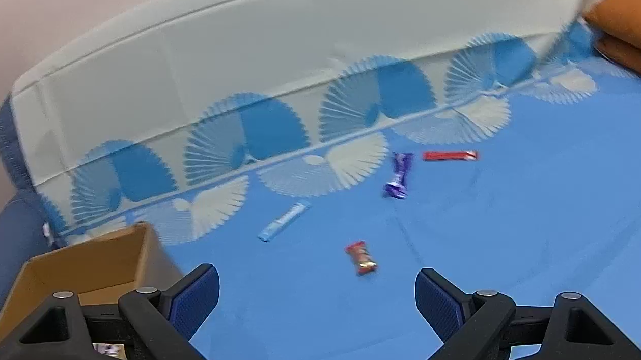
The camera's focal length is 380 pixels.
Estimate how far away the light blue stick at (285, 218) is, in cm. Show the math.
True size ≈ 10.5 cm
Endpoints: (260, 239), (305, 202)
Apparent size = √((305 - 260)² + (239 - 202)²) = 58 px
Distance = focal length · true size / apparent size = 380 · 10.5 / 58 = 68.8 cm
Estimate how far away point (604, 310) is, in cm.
33.2
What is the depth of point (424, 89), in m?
0.801
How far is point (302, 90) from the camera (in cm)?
76.5
